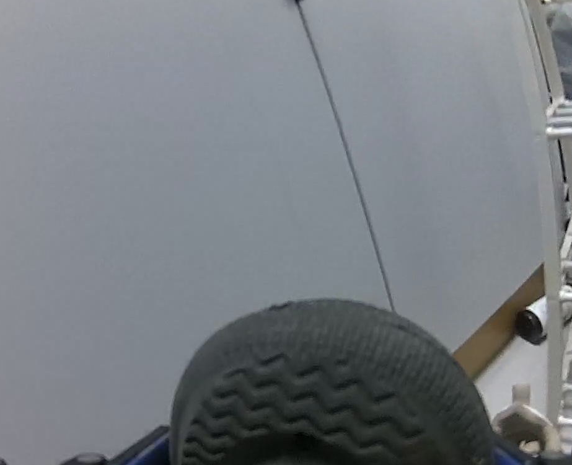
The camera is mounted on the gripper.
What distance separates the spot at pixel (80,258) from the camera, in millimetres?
369 mm from the camera.

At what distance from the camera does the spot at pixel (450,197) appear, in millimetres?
Looks like 619 mm.

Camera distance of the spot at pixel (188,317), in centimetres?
Maybe 42.5 cm.

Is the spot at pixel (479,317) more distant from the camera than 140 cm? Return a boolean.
False

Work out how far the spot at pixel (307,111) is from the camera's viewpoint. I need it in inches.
Somewhere near 19.2 in.

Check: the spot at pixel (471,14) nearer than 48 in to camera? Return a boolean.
True

